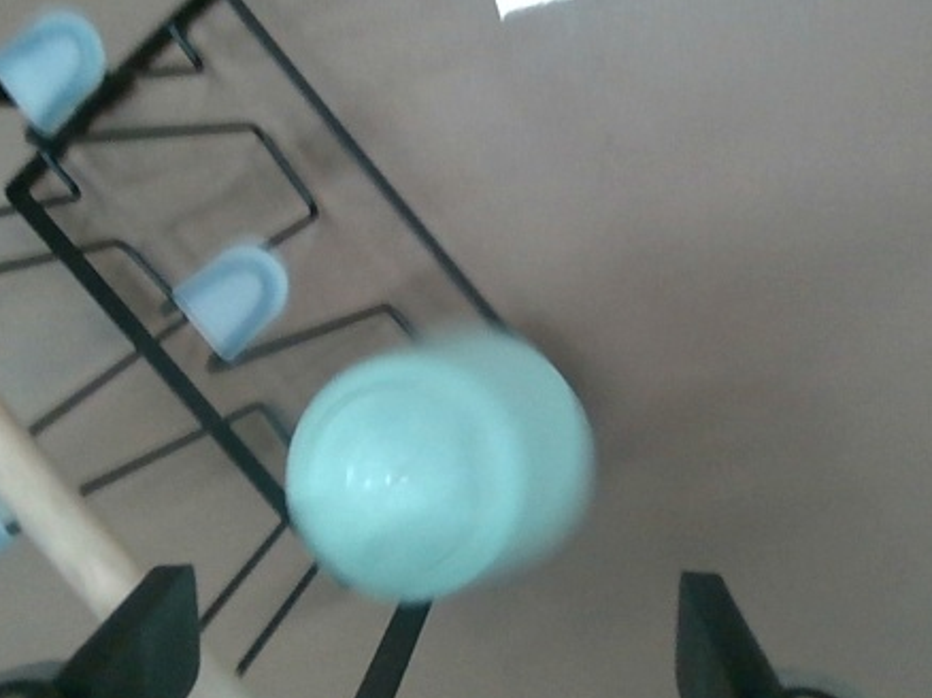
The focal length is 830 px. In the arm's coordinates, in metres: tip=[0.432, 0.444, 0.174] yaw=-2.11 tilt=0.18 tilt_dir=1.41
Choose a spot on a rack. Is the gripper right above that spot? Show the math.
Rack: at (237, 301)
Where the gripper would land: (485, 492)
Error right in the image: about -0.047 m
Error up in the image: about 0.056 m
Image right, in the arm's axes = (cos(yaw), sin(yaw)) = (cos(-2.11), sin(-2.11)) = (-0.513, -0.858)
Image up, in the arm's axes = (-sin(yaw), cos(yaw)) = (0.858, -0.513)
Move = error right * image right + error up * image up = -0.047 * (-0.513, -0.858) + 0.056 * (0.858, -0.513) = (0.072, 0.012) m
Goal = tip + move = (0.432, 0.444) + (0.072, 0.012) = (0.504, 0.456) m
Length of the move = sqrt(0.072^2 + 0.012^2) = 0.073 m
Lined up (within 0.02 m)? 0.073 >= 0.02, so no
